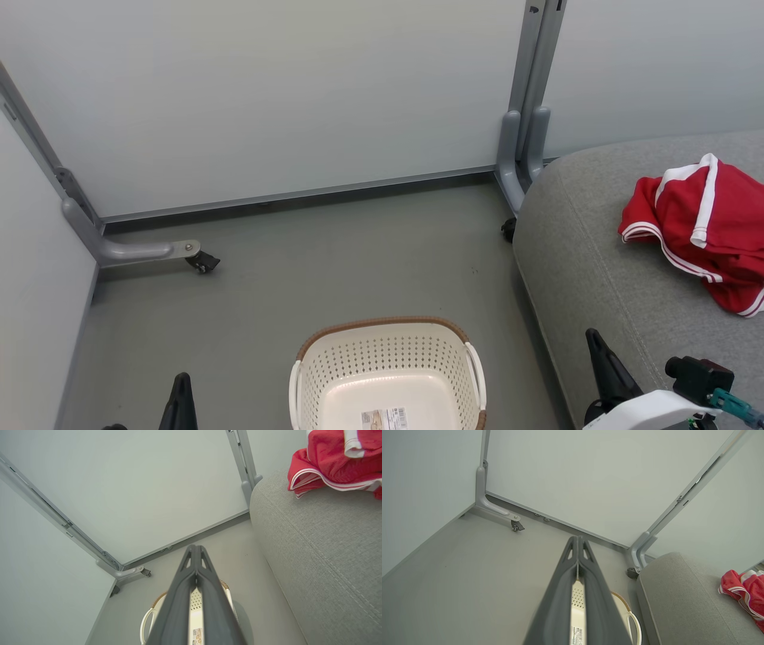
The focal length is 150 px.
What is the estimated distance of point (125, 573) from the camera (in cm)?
92.1

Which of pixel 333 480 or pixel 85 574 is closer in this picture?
pixel 333 480

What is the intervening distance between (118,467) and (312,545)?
2.576 ft

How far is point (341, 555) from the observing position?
0.615 feet

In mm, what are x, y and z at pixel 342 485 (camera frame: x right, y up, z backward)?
(230, 79, -210)

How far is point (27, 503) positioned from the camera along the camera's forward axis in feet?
2.08

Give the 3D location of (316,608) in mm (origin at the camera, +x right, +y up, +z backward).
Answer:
(190, -108, -211)

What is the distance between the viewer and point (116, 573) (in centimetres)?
92.1

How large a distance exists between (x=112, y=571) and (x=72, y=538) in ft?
0.93

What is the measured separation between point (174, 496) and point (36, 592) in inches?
28.44

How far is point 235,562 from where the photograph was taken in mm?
689

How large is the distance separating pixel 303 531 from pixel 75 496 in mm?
976

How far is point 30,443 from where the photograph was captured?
0.61m

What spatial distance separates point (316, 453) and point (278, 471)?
0.635 feet

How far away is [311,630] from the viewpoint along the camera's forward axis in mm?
243

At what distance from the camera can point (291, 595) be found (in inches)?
11.88

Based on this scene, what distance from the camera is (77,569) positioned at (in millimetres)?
741

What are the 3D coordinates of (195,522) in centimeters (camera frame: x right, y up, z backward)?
(2.9, 8.4, -86.8)

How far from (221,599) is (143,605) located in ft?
2.70

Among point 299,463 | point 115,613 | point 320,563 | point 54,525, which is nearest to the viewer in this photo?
point 320,563

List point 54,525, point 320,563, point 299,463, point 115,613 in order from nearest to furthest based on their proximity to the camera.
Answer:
point 320,563, point 299,463, point 54,525, point 115,613

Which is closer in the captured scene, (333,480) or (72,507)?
(333,480)
